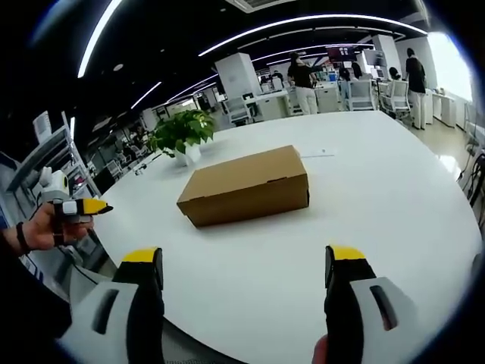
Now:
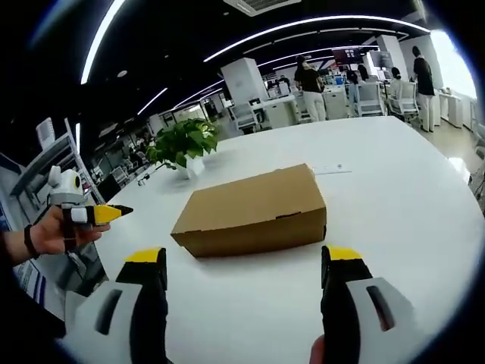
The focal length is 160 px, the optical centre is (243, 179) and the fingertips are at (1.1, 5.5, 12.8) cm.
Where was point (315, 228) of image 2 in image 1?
[300, 195]
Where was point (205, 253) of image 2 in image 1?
[205, 222]
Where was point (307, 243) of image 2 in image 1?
[293, 209]
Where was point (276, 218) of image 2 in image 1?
[267, 182]
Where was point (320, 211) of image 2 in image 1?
[303, 178]
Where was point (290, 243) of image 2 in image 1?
[279, 208]
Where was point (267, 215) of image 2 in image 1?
[260, 181]
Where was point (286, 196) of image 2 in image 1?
[275, 168]
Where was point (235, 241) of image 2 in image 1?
[232, 206]
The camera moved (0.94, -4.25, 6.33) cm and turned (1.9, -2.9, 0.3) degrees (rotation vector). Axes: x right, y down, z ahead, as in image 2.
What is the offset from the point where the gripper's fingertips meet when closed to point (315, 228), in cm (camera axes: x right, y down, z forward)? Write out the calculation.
Same point in image 1: (300, 195)
Lens distortion: too large to triangulate
Estimated depth: about 23.9 cm
Right of the camera: about 12.1 cm
Down from the camera: about 8.2 cm
Offset = (right, down, depth) - fingertips = (12.1, 8.2, 23.9) - (1.1, 5.5, 12.8) = (11.0, 2.7, 11.1) cm
Between the fingers? no
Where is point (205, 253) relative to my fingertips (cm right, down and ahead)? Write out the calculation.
Same point in image 1: (205, 222)
Lens distortion: too large to triangulate
Estimated depth: about 31.5 cm
Right of the camera: about -8.1 cm
Down from the camera: about 16.2 cm
Offset = (right, down, depth) - fingertips = (-8.1, 16.2, 31.5) - (1.1, 5.5, 12.8) = (-9.2, 10.7, 18.7) cm
Between the fingers? no
